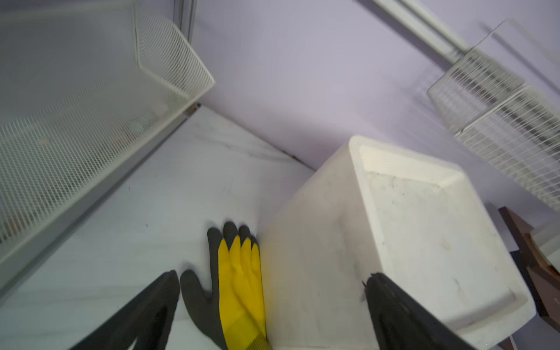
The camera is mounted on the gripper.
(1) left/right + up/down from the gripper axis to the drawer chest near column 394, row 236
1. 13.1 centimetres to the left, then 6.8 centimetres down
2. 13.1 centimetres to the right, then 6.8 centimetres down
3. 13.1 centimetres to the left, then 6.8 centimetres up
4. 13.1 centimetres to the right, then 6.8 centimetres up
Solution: 2.
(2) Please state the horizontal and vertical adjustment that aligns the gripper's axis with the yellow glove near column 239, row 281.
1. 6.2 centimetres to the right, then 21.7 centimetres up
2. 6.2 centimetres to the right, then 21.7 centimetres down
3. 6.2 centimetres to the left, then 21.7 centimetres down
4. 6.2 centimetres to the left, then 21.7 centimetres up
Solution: 3.
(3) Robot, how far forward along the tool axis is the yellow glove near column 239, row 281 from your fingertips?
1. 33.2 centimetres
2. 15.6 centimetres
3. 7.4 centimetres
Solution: 2.
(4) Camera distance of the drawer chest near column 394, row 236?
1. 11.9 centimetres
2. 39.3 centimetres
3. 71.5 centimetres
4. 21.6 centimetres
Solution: 4.
